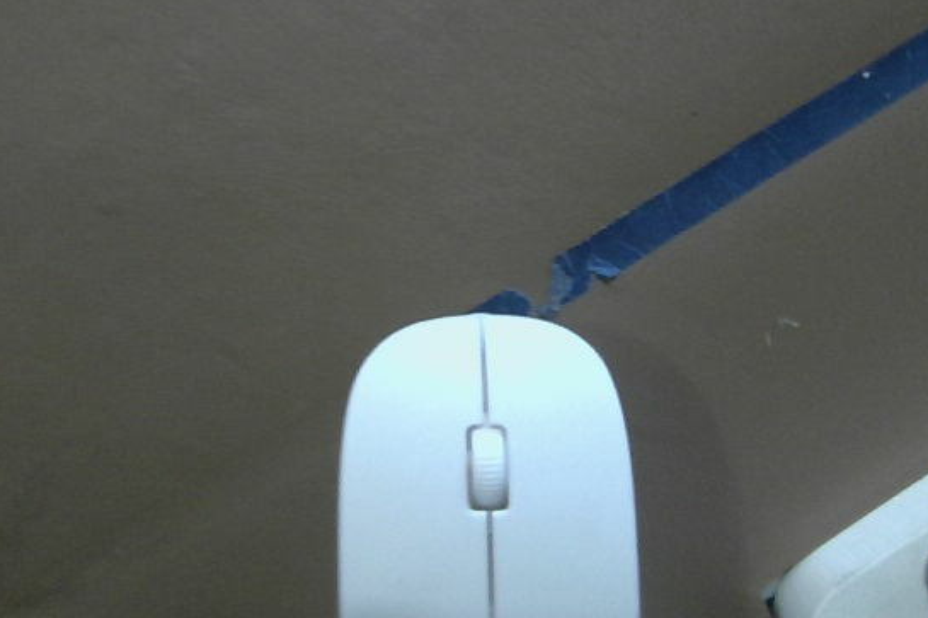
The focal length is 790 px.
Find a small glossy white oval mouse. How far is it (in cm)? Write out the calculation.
Position in the image: (487, 489)
Endpoints: (341, 466), (629, 466)
Size in the image = 629 - 341 = 288 px
Actual size ≈ 5.4 cm
Distance = focal length × actual size / size in the image = 790 × 5.4 / 288 = 14.8 cm
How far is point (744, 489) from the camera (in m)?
0.174
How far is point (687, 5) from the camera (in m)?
0.169
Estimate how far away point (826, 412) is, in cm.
17.4
